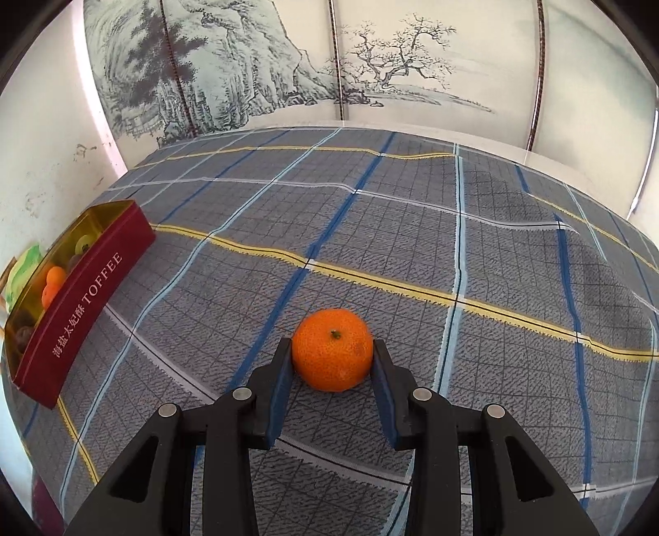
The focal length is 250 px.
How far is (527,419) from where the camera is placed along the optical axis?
8.9 cm

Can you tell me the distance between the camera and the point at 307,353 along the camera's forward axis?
101 millimetres

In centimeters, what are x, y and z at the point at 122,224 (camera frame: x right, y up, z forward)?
(-20.3, 5.3, 18.2)

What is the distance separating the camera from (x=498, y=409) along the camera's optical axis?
2.47 inches

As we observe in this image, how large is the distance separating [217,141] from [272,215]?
1.317ft

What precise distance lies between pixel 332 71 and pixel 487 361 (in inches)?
26.14

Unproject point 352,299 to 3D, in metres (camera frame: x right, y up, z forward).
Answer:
(0.013, -0.012, 0.155)

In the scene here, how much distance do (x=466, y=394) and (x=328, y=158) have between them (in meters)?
0.302

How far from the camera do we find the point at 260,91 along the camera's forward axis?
1.747ft

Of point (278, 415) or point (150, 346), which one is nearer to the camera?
point (278, 415)

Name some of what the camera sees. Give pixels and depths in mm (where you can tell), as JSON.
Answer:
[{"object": "orange mandarin", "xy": [333, 356], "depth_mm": 99}, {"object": "tin", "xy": [82, 297]}]

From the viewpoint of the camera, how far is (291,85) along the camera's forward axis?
1.685 ft

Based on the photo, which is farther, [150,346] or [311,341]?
[150,346]

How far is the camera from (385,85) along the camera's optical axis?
0.465 m

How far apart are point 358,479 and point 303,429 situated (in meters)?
0.036

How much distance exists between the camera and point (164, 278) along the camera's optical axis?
184 mm

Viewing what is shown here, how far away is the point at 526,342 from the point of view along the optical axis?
0.119m

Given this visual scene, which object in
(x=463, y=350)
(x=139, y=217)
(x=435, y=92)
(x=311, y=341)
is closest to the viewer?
(x=311, y=341)
